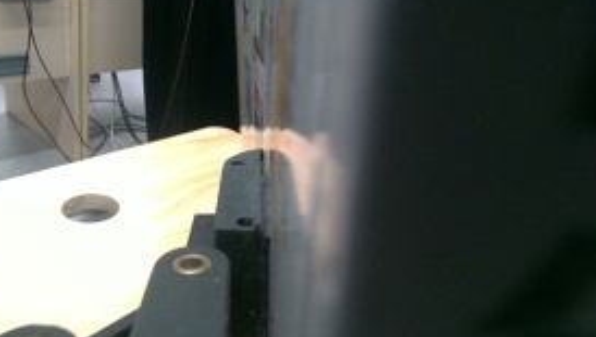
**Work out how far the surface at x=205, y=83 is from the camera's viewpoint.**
It's roughly 1540 millimetres from the lens.

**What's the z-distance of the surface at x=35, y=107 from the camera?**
1541 millimetres, roughly.

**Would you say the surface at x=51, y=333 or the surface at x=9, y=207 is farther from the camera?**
The surface at x=9, y=207, I'd say.

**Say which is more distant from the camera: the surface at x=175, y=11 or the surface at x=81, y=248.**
It would be the surface at x=175, y=11.

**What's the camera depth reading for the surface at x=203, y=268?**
Approximately 78 millimetres.

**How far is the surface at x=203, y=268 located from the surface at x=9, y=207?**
Around 381 millimetres, point to point.

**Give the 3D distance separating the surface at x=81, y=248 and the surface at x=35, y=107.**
My estimate is 1423 millimetres.

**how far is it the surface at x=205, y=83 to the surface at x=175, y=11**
Straight line: 251 millimetres.

